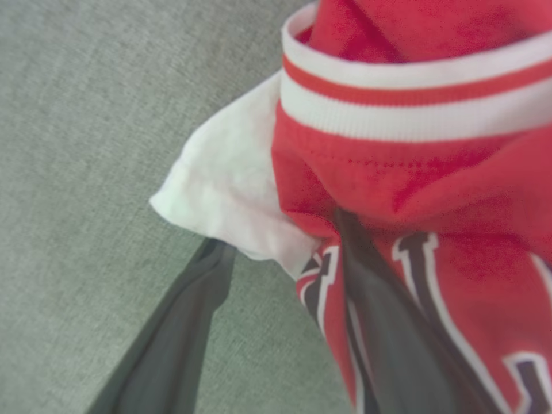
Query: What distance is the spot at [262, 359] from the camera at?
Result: The depth is 0.103 m.
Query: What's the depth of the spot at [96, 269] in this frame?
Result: 0.101 m from the camera.
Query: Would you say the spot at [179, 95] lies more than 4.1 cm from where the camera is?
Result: yes
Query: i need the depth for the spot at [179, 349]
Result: The spot at [179, 349] sits about 0.066 m away.
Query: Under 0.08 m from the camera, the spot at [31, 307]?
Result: no
